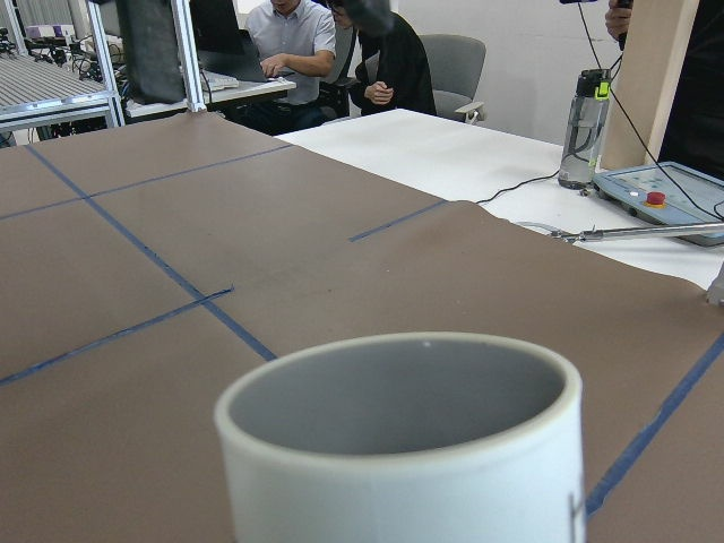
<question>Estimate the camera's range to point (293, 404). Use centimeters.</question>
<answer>14.7</answer>
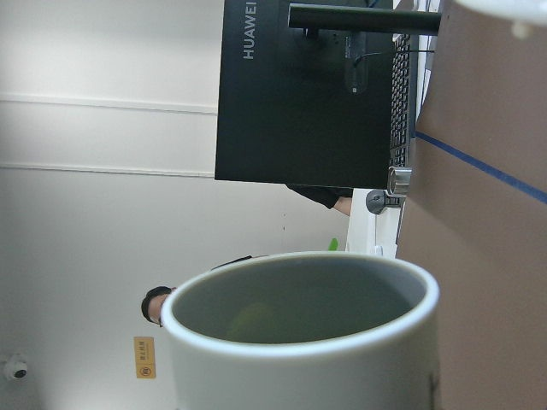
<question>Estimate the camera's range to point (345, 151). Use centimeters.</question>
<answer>71.9</answer>
